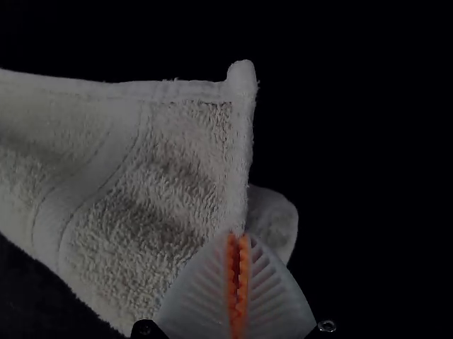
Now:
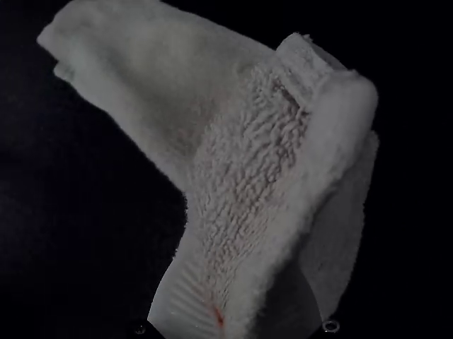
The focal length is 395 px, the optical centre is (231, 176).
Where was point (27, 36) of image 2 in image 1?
out of view
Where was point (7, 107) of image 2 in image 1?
out of view
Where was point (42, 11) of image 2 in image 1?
out of view
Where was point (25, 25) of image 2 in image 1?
out of view
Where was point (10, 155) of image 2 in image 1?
out of view
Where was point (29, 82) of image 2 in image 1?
out of view
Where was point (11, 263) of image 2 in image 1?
out of view
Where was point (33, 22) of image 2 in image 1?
out of view
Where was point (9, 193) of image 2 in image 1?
out of view
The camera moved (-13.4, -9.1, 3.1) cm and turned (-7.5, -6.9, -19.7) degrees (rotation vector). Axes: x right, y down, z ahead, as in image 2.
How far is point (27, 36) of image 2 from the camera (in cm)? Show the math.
Same point in image 1: out of view, so can't triangulate
Estimated depth ≈ 38.1 cm
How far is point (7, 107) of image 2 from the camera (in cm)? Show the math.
Same point in image 1: out of view, so can't triangulate
Estimated depth ≈ 37.4 cm
